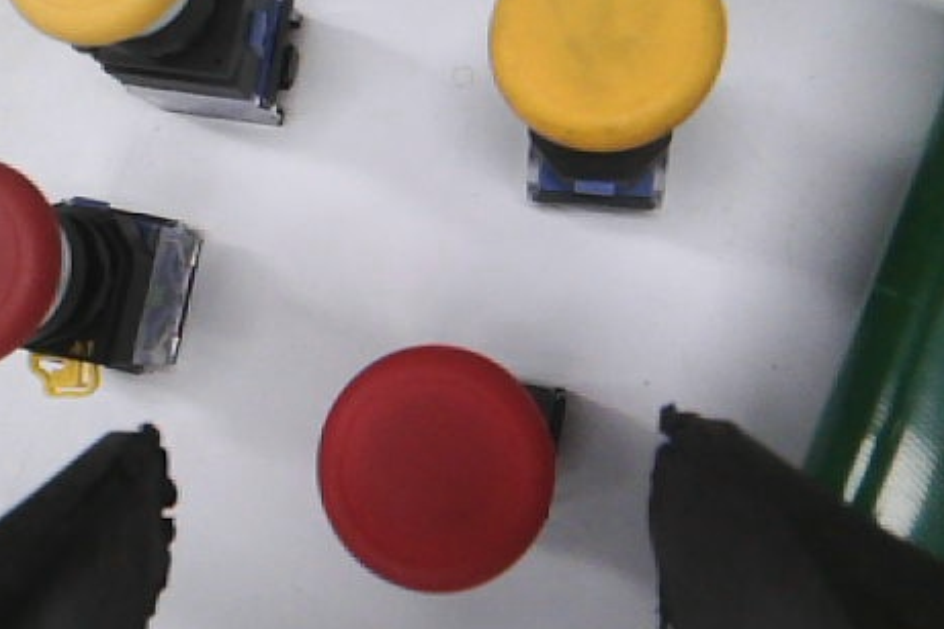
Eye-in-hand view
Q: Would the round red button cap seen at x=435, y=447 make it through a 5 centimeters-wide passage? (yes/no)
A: yes
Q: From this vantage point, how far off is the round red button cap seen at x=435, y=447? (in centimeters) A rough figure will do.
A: 16 centimeters
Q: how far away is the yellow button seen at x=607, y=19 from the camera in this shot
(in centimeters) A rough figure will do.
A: 16 centimeters
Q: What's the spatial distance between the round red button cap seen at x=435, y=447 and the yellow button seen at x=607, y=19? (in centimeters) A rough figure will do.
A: 7 centimeters
